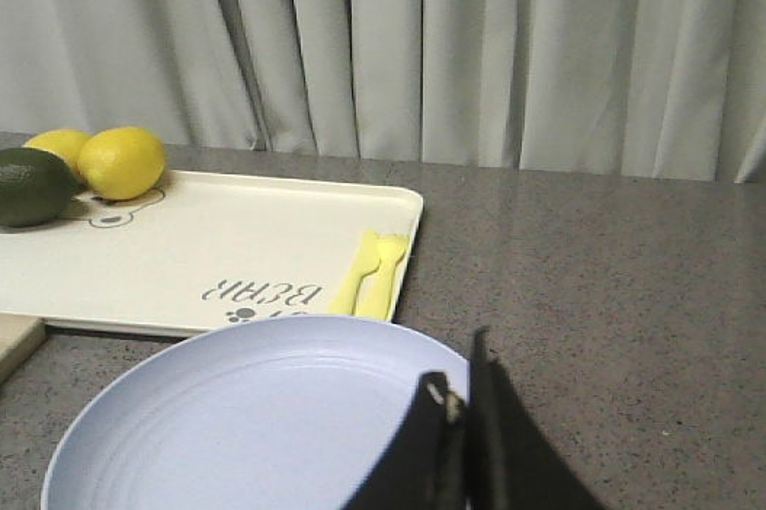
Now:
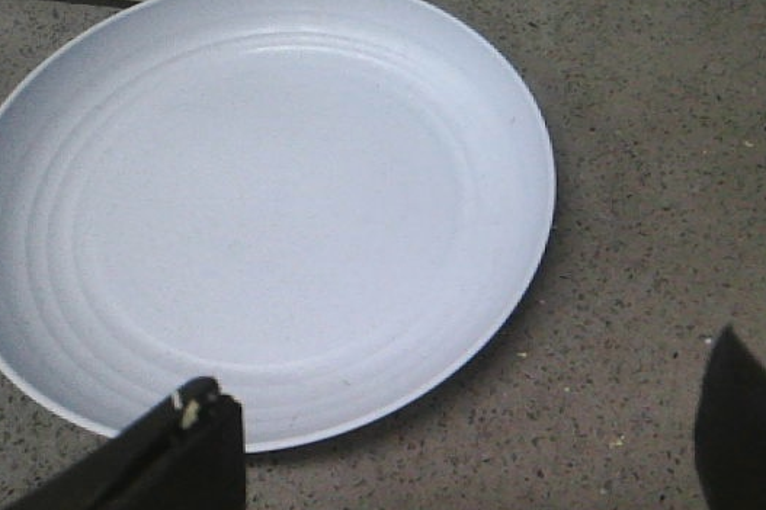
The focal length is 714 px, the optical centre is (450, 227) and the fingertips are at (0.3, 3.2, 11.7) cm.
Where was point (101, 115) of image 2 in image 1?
[157, 416]
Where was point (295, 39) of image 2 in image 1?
[313, 360]
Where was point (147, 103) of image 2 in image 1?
[193, 407]
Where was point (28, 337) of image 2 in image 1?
out of view
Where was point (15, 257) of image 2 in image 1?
out of view
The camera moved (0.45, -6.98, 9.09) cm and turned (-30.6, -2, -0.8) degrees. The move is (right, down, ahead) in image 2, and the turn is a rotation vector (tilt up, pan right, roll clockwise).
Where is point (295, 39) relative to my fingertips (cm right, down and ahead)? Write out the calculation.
Match in image 1: (313, 360)
Lens distortion: small
Without the rotation = (313, 360) rotated by (30.6, 2, 0.8) degrees = (334, -35)
Shift in y = -35 - 39 = -74 px
Pixels from centre = -35 - 227 = -262 px
Depth = (focal length * move down - pixels from centre * move ahead) / shift = (714 * (-6.98) - (-262) * 9.09) / (-74) = (-4983.72 - (-2381.58)) / (-74) = -2602.14 / (-74) = 35.2 cm
Right of the camera = (x - centre x) * depth / focal length = (295 - 450) * 35.2 / 714 = -7.6 cm
Down from the camera = (y - centre y) * depth / focal length = (39 - 227) * 35.2 / 714 = -9.3 cm
Offset = (right, down, depth) - fingertips = (-7.6, -9.3, 35.2) - (0.3, 3.2, 11.7) = (-7.9, -12.5, 23.5) cm
Is that point where the fingertips would close? no
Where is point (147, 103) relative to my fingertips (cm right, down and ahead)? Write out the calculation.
Match in image 1: (193, 407)
Lens distortion: small
Without the rotation = (193, 407) rotated by (30.6, 2, 0.8) degrees = (219, 13)
Shift in y = 13 - 103 = -90 px
Pixels from centre = 13 - 227 = -214 px
Depth = (focal length * move down - pixels from centre * move ahead) / shift = (714 * (-6.98) - (-214) * 9.09) / (-90) = (-4983.72 - (-1945.26)) / (-90) = -3038.46 / (-90) = 33.8 cm
Right of the camera = (x - centre x) * depth / focal length = (147 - 450) * 33.8 / 714 = -14.3 cm
Down from the camera = (y - centre y) * depth / focal length = (103 - 227) * 33.8 / 714 = -5.9 cm
Offset = (right, down, depth) - fingertips = (-14.3, -5.9, 33.8) - (0.3, 3.2, 11.7) = (-14.6, -9.1, 22.1) cm
Is that point where the fingertips would close? no
